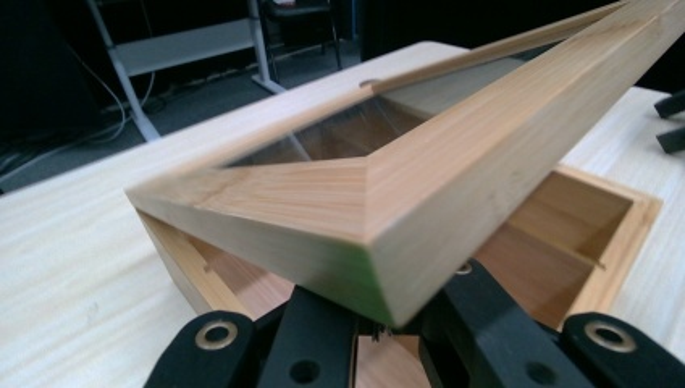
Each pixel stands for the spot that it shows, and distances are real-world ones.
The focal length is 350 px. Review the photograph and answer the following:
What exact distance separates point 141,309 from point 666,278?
37.6 cm

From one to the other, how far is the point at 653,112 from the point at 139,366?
0.616m

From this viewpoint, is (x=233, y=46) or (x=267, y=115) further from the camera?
(x=233, y=46)

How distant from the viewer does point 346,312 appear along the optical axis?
6.6 centimetres

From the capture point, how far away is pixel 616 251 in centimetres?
17.7

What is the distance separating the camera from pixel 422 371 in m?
0.202

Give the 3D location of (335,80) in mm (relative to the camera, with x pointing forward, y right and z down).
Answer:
(577, -12, -188)

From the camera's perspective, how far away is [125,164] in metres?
0.401

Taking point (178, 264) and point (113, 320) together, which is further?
point (113, 320)

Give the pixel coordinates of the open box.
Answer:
(596, 243)

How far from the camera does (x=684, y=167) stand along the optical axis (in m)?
0.355

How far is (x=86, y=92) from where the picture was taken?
1.537m

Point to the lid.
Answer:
(451, 162)

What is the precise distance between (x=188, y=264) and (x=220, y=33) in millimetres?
2008

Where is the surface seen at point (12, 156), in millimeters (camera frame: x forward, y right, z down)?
(1647, -1564, -181)

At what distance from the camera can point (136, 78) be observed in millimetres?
1904

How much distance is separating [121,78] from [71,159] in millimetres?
441

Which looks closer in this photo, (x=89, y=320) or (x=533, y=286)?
(x=533, y=286)

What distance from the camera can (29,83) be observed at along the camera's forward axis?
1456 mm
